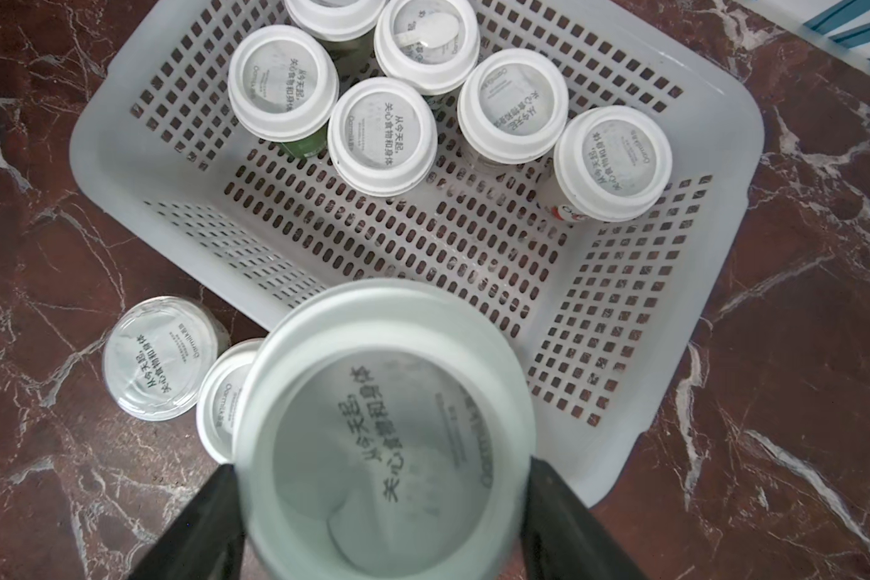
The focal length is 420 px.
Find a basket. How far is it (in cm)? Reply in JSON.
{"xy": [710, 84], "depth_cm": 26.1}
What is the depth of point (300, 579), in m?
0.09
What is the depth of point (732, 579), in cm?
30.8
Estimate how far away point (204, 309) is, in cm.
27.6
